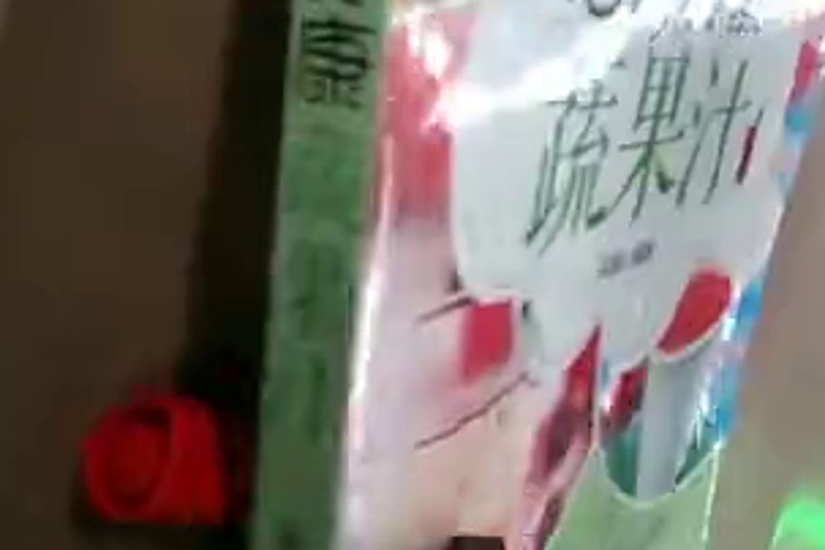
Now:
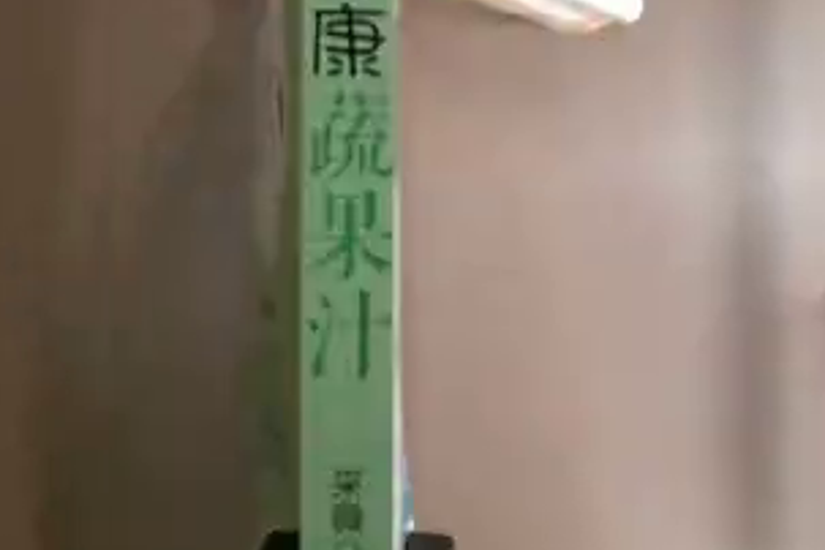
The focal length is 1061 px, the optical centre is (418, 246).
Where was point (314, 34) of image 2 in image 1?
moved
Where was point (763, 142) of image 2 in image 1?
out of view
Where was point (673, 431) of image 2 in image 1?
out of view
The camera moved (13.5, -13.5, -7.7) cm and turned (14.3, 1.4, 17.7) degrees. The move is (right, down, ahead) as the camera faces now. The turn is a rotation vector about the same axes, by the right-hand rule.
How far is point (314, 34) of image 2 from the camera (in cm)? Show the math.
Match in image 1: it moved, so can't triangulate
Depth ~ 12.6 cm
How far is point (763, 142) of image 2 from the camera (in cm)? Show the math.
Match in image 1: out of view, so can't triangulate
Depth ~ 80.6 cm
